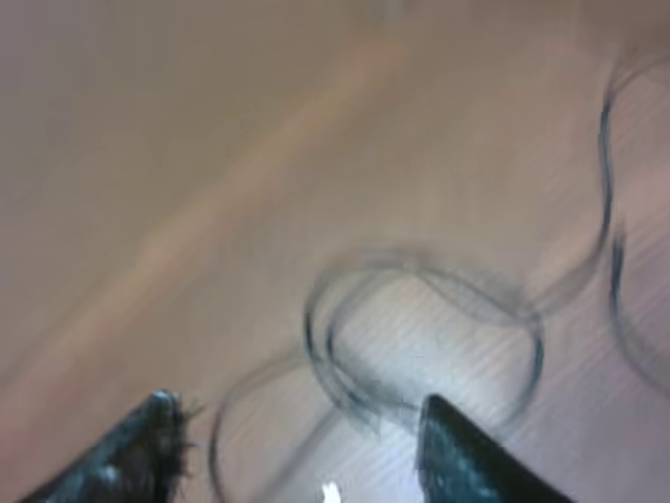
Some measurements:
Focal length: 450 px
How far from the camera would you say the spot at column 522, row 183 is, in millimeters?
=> 450 mm or so.
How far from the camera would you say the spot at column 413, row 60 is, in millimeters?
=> 547 mm or so.
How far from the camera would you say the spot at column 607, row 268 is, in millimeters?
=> 399 mm or so.
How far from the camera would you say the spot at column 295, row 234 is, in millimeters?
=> 516 mm or so.
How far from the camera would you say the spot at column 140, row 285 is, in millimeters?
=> 564 mm or so.
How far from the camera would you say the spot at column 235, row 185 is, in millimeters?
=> 572 mm or so.
